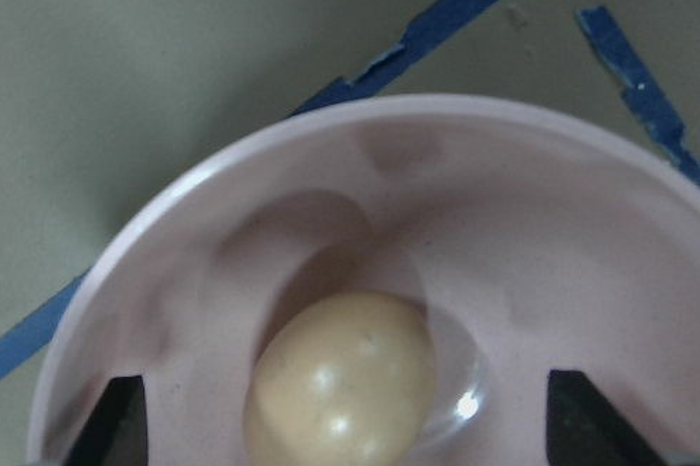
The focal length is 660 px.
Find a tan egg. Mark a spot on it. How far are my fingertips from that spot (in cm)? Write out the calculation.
Where the fingertips would meet: pixel (341, 391), depth ≈ 16.0 cm
Tan egg: pixel (340, 394), depth ≈ 15.7 cm
Ahead = object depth − fingertip depth = 15.7 − 16.0 = -0.3 cm
Right of the fingertips ≈ 0.0 cm
Down from the fingertips ≈ 0.0 cm
Total distance = √(ahead² + right² + down²) = √((-0.3)² + 0.0² + 0.0²) = 0.3 cm
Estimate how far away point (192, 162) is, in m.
0.185
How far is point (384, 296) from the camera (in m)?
0.168
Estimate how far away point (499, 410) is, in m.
0.185
